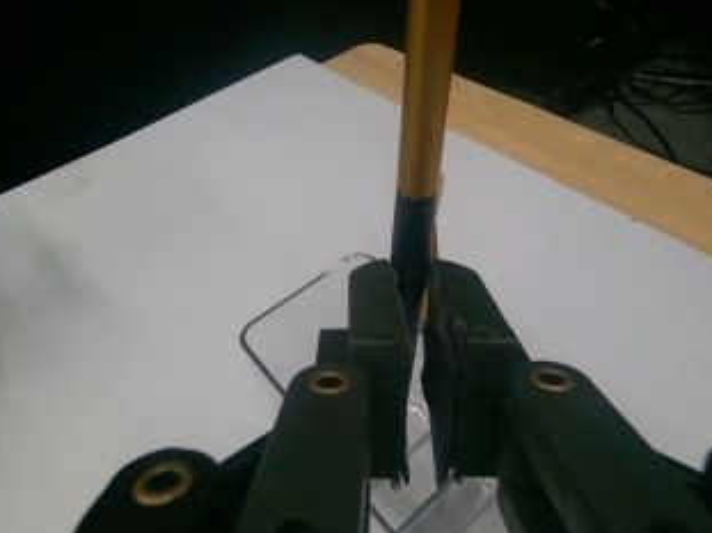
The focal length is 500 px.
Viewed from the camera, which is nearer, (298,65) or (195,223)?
(195,223)

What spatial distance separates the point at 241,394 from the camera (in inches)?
11.13

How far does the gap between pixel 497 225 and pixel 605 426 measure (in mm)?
296

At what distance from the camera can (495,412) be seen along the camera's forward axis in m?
0.08

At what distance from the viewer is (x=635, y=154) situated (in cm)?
40.4

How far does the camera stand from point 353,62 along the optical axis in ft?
1.86

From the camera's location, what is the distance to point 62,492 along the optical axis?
0.845ft

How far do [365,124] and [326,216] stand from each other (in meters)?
0.12

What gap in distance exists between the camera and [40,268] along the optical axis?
37.5cm

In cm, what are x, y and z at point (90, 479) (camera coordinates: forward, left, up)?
(26.1, 13.9, -11.2)

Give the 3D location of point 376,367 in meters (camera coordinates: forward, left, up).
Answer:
(0.077, -0.003, -0.016)

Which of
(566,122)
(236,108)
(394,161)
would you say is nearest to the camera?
(394,161)

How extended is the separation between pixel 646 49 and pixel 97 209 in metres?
1.84

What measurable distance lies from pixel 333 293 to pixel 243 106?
1.176 feet

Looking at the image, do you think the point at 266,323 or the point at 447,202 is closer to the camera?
the point at 266,323

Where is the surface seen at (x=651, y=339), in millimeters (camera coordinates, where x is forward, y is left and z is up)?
(270, -163, -41)

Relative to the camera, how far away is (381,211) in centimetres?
37.0

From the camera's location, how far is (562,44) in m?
1.42

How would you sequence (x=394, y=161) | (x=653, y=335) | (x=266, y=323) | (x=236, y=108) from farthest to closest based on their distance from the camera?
(x=236, y=108) > (x=394, y=161) > (x=653, y=335) > (x=266, y=323)

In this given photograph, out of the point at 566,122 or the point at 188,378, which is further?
the point at 566,122

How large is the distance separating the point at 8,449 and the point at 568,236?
1.181ft

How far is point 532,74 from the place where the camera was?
1.53 meters

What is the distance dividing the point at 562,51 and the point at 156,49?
3.973ft
